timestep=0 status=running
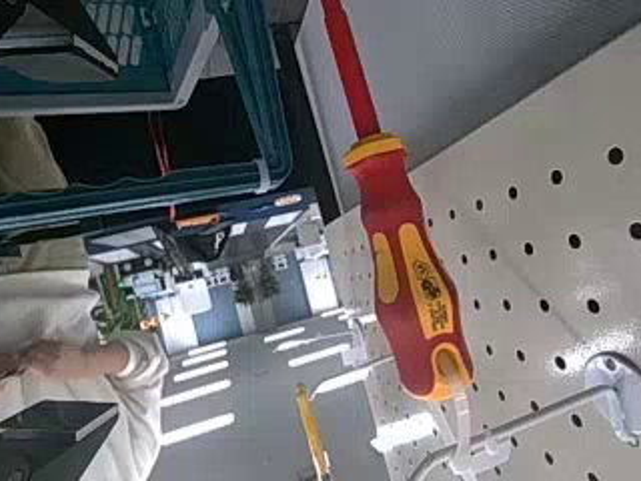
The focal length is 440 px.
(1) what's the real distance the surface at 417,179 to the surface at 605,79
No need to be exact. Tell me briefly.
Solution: 15cm
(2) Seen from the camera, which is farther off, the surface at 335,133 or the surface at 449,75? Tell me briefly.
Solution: That's the surface at 335,133.
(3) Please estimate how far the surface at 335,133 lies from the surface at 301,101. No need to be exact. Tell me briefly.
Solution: Somewhere around 8cm.
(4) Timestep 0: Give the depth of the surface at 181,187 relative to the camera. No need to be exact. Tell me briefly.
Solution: The camera is 20cm from the surface at 181,187.
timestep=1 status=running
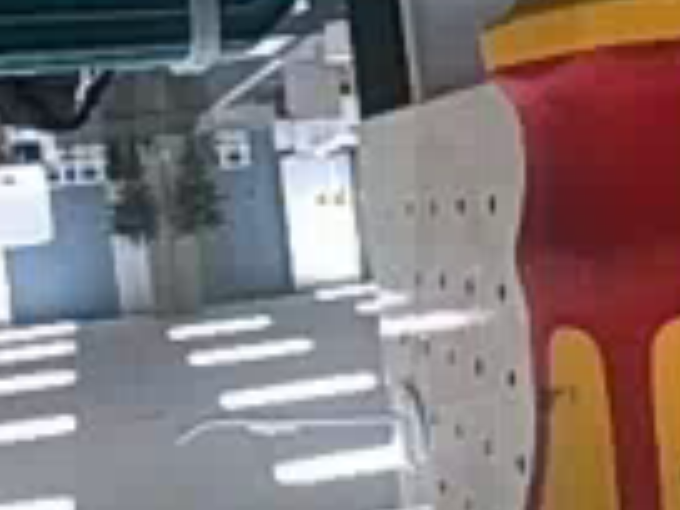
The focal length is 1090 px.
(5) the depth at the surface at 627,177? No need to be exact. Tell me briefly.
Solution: The camera is 11cm from the surface at 627,177.
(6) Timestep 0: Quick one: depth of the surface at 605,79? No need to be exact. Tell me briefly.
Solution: It's about 16cm away.
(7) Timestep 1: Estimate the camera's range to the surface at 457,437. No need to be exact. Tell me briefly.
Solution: Depth: 42cm.
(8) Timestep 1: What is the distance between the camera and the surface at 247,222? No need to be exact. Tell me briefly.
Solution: 535cm, roughly.
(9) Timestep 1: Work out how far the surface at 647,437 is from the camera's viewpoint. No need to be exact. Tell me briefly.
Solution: It's roughly 11cm from the lens.
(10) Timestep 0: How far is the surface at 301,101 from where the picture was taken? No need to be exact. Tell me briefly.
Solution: That's 57cm.
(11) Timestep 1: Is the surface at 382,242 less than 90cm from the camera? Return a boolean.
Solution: True
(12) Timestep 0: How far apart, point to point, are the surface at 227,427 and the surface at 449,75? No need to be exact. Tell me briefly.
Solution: roughly 403cm
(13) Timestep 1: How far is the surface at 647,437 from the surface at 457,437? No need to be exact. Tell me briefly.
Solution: They're about 32cm apart.
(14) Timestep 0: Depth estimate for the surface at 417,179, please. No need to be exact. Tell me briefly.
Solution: It's 30cm away.
